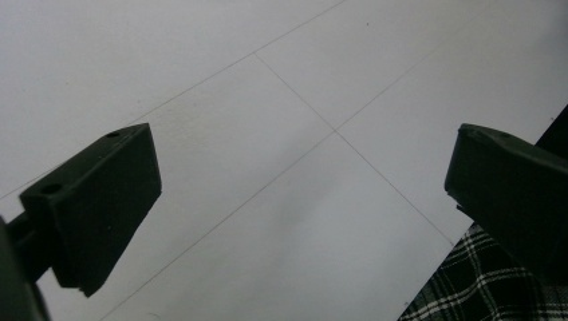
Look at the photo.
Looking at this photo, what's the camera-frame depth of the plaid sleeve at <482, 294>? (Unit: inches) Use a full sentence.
The depth of the plaid sleeve at <482, 294> is 6.8 inches.
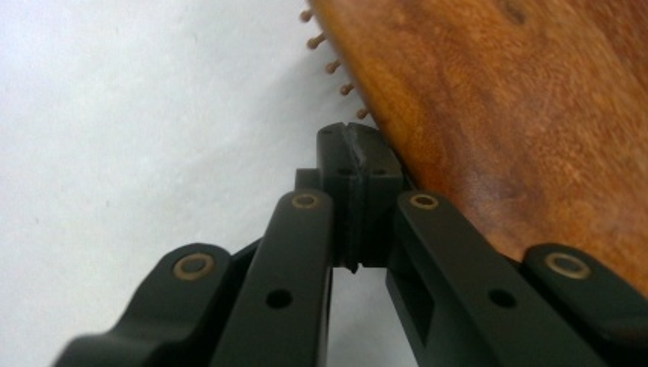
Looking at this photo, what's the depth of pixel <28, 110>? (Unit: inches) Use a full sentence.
The depth of pixel <28, 110> is 4.7 inches.
